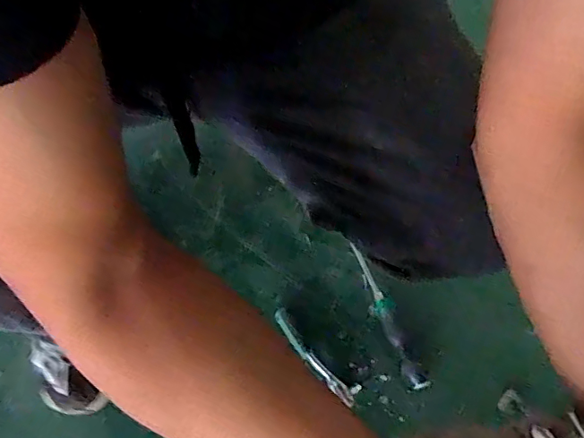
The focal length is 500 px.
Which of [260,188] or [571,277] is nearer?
[571,277]

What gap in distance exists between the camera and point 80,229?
0.239m

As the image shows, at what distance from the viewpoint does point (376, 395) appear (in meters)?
0.630

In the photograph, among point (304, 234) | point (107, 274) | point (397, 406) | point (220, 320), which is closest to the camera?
point (107, 274)

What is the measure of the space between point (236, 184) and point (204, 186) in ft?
0.159

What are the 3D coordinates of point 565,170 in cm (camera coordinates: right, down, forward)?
(16.6, -2.9, 32.1)

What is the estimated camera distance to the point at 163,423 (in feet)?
0.901

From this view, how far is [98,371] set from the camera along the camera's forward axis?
0.263 metres

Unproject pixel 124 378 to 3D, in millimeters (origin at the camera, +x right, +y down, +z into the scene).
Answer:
(-92, 87, 266)

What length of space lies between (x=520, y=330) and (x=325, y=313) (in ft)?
0.829

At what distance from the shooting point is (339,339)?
0.661 metres

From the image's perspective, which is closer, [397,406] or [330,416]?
[330,416]

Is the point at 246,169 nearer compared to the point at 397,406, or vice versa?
the point at 397,406

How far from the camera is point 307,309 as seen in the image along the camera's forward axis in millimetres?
680

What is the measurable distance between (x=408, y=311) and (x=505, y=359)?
0.134 m

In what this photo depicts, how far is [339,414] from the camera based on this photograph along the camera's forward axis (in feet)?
1.037

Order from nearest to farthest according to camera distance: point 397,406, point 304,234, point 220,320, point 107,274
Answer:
point 107,274 < point 220,320 < point 397,406 < point 304,234

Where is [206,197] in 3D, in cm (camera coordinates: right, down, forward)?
(-11.9, -3.0, 68.5)

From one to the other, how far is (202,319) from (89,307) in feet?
0.219

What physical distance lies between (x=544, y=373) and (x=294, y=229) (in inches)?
14.36

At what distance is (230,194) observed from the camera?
0.702 m

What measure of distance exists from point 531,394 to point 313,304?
11.35 inches

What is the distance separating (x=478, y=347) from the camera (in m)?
0.664
